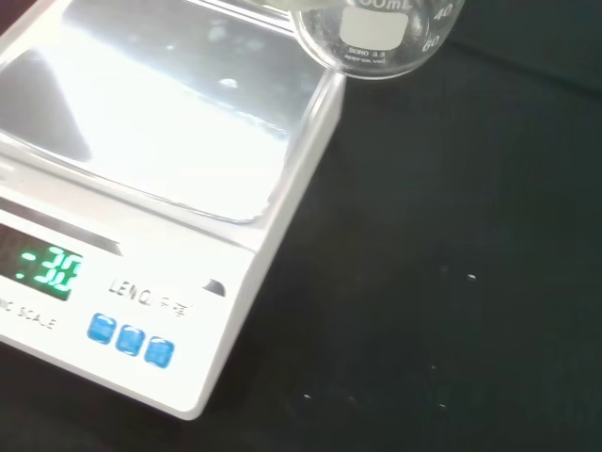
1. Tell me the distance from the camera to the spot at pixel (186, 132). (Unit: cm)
32.2 cm.
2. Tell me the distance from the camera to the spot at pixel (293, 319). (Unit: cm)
34.8 cm.
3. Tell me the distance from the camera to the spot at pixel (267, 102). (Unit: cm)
33.7 cm.
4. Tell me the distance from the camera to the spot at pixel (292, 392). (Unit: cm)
32.8 cm.
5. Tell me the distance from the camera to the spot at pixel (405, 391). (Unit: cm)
33.3 cm.
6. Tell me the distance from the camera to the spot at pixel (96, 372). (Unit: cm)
29.6 cm.
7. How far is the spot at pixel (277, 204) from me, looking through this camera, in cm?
31.2 cm.
